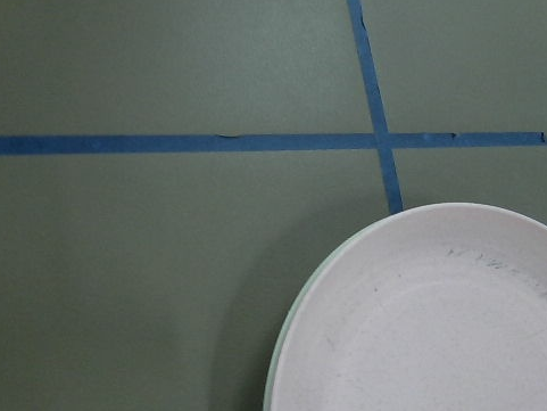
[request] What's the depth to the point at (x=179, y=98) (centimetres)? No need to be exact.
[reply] About 29 centimetres from the camera.
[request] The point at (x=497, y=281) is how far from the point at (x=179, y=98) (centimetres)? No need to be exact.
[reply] I get 21 centimetres.
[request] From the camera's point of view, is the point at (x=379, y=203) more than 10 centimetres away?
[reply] Yes
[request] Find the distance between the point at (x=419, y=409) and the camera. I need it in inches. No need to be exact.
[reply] 11 inches from the camera.
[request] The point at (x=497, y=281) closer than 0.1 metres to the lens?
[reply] No
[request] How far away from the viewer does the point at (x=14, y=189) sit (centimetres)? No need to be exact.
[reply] Approximately 26 centimetres.
